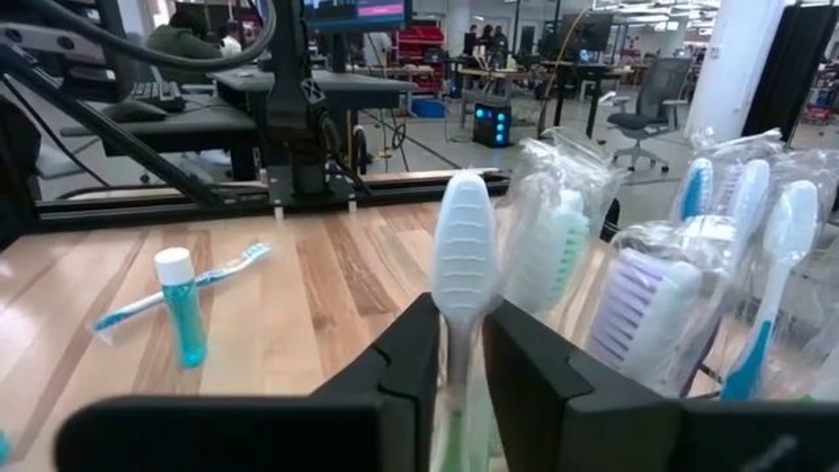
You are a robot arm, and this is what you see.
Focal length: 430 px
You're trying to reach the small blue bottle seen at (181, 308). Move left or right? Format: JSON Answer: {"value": "left"}
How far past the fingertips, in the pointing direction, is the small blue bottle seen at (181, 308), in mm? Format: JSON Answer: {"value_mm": 181}
